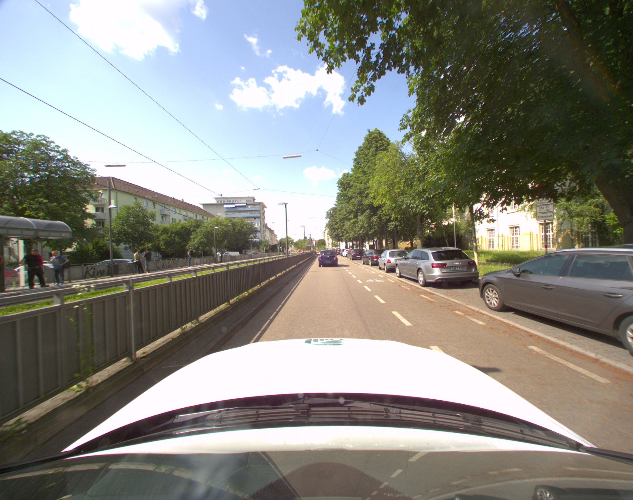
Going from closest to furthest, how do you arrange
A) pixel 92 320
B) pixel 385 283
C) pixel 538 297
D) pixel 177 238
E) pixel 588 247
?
pixel 92 320
pixel 588 247
pixel 538 297
pixel 385 283
pixel 177 238

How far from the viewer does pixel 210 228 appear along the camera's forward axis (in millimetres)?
45221

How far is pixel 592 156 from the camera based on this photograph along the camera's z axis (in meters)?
4.19

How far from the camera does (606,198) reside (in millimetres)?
6008

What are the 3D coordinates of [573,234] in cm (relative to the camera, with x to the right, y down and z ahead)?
(2524, -145, 2369)

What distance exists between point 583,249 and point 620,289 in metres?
0.84

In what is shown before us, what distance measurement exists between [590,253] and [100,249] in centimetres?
4016

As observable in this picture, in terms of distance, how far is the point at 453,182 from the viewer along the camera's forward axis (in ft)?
22.2

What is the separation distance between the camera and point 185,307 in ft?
12.8

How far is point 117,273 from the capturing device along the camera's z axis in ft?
51.8

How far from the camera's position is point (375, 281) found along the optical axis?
36.3ft

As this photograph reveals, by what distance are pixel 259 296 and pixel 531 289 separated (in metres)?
6.50

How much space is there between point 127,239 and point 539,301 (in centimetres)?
3481

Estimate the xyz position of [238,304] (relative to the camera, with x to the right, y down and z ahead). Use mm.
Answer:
(-2017, 1359, 5806)

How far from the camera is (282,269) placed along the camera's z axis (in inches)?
522

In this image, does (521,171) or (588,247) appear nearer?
(588,247)

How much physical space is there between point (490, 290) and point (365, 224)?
68.7 ft

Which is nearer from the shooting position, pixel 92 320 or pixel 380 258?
pixel 92 320

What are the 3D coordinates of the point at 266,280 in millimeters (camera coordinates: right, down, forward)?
(-2184, 1257, 9474)

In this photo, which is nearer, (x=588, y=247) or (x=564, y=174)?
(x=588, y=247)

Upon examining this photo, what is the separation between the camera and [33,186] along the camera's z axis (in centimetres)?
2134

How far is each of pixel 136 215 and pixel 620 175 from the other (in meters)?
36.1

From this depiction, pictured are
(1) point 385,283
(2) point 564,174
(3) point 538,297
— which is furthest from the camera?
(1) point 385,283
